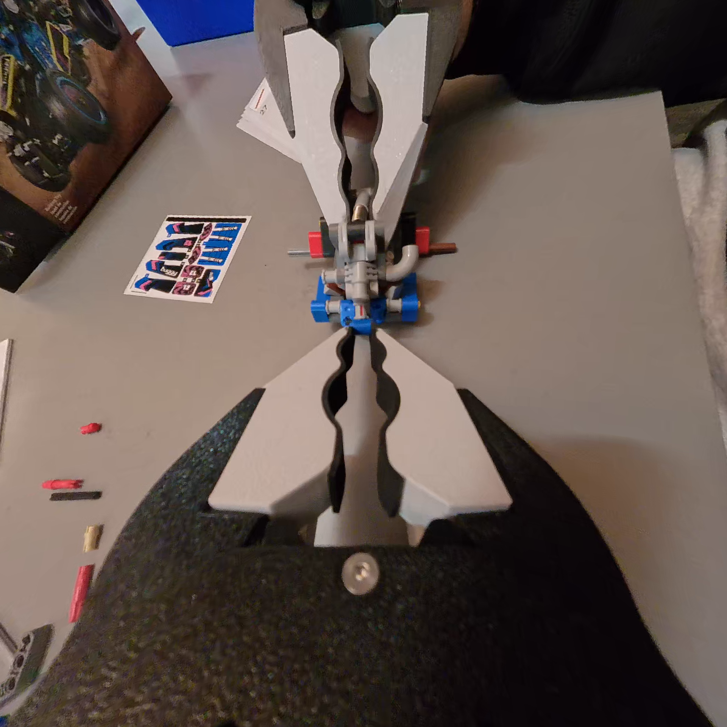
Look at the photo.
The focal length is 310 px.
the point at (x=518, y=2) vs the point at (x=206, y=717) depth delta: 13.8 cm
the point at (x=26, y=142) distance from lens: 24.1 cm
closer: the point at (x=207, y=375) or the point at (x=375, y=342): The point at (x=375, y=342)
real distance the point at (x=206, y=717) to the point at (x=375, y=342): 10.3 cm
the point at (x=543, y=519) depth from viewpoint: 6.2 cm
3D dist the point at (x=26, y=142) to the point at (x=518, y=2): 36.2 cm
